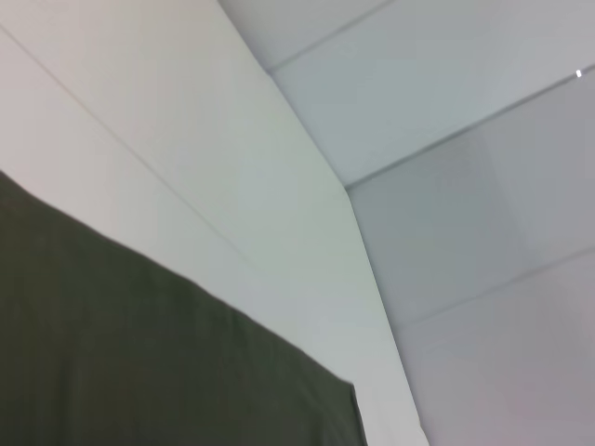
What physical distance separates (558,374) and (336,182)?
58.1cm

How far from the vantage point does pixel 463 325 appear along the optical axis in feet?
3.47

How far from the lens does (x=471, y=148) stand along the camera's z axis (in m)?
1.25

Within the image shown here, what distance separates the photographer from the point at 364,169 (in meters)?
1.31

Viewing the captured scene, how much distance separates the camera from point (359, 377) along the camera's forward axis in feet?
2.48

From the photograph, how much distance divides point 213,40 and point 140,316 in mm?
574

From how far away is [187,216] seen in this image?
0.48m

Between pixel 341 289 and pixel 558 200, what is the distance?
0.50 metres

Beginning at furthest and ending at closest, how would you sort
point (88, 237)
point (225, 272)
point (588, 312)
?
point (588, 312)
point (225, 272)
point (88, 237)

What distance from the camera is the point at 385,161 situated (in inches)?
51.40

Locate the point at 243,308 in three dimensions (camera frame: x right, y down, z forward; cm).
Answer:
(-4.3, 7.2, 49.9)

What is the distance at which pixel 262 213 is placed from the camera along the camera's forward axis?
680 millimetres

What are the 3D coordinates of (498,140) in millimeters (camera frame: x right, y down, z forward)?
(444, -185, 1223)

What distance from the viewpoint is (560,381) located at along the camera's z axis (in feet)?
3.06

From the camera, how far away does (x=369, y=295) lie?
1064mm

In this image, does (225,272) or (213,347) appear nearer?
(213,347)

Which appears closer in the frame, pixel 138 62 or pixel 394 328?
pixel 138 62

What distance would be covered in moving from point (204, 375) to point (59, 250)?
136 millimetres

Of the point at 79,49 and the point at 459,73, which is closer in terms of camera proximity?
the point at 79,49

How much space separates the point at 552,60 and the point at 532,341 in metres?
0.58

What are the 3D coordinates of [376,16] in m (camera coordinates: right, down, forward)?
(0.155, -0.384, 1.036)

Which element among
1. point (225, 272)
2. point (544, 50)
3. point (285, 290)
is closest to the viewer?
point (225, 272)

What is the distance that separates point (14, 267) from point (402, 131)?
1.07 m
